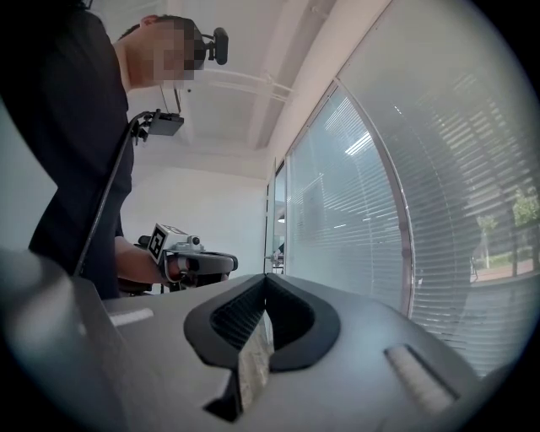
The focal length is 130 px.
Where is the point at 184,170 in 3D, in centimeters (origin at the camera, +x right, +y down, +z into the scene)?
(-152.2, -75.6, 206.5)

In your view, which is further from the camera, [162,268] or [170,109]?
[170,109]

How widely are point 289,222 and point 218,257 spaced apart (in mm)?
1070

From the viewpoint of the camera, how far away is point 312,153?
96.2 cm

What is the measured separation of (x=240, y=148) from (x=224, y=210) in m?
1.37

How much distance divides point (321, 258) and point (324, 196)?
40.0 cm

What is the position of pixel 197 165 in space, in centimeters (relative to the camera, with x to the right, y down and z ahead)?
(-131.1, -86.3, 215.3)

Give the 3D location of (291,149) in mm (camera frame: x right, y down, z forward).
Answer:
(278, -709, 1365)

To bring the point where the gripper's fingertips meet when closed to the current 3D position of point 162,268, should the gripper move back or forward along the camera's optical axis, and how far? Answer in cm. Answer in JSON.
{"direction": "forward", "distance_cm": 8.5}

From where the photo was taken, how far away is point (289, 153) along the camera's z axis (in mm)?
1421

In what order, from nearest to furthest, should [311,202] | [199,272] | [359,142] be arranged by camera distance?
[199,272] → [359,142] → [311,202]

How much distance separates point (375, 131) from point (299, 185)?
0.75 meters

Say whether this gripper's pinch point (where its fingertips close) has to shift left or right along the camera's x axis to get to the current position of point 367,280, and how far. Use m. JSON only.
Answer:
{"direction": "right", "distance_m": 0.429}

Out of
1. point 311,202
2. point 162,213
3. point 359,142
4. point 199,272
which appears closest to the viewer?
point 199,272

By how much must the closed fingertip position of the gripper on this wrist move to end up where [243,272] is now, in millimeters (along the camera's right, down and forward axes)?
(-347, 848, 1690)

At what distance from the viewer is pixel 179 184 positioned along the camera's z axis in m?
1.98

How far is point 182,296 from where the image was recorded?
0.190 ft

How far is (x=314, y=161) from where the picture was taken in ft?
3.07

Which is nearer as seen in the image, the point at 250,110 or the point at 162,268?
the point at 162,268

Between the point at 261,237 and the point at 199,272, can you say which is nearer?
the point at 199,272

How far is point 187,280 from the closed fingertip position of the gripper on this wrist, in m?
0.19

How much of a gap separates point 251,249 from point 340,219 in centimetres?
151.4

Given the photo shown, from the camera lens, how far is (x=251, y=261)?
72.87 inches

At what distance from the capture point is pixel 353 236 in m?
0.54

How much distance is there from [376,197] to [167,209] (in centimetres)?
251.3

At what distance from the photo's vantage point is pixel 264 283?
9.5cm

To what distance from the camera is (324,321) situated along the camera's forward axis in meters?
0.04
